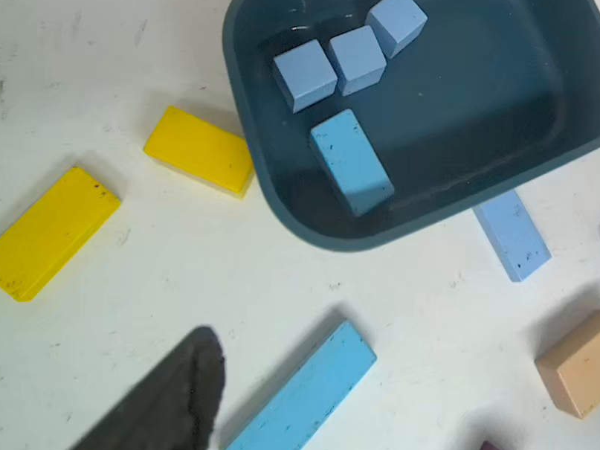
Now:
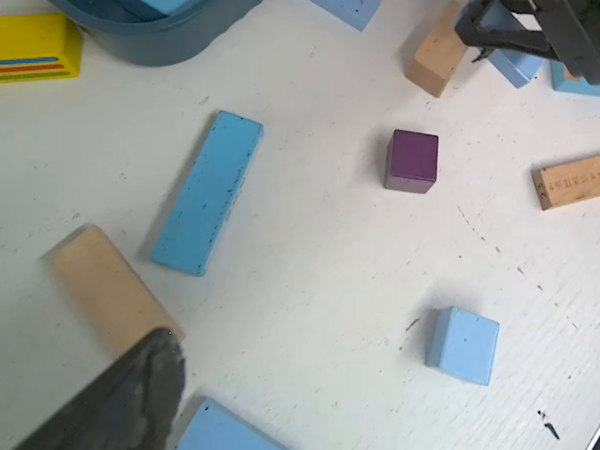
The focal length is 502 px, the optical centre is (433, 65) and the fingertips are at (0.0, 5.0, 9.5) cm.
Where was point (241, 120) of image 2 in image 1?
[359, 341]
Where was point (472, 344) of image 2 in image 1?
out of view
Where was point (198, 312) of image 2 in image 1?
out of view
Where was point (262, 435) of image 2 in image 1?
out of view
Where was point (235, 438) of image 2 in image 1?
out of view
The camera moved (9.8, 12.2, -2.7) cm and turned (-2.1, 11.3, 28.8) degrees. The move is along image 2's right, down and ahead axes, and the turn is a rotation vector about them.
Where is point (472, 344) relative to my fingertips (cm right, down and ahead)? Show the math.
Match in image 1: out of view, so can't triangulate
Depth by eye ~ 27.4 cm
Right of the camera ~ 2.1 cm
Down from the camera ~ 14.3 cm
Offset = (right, down, depth) - fingertips = (2.1, 14.3, 27.4) - (0.0, 5.0, 9.5) = (2.1, 9.3, 17.9) cm
Is that point where the fingertips would close? no
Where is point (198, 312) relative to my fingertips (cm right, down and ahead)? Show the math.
Match in image 1: out of view, so can't triangulate
Depth by eye ~ 27.5 cm
Right of the camera ~ -12.9 cm
Down from the camera ~ 12.7 cm
Offset = (right, down, depth) - fingertips = (-12.9, 12.7, 27.5) - (0.0, 5.0, 9.5) = (-12.9, 7.7, 18.0) cm
Is that point where the fingertips would close? no
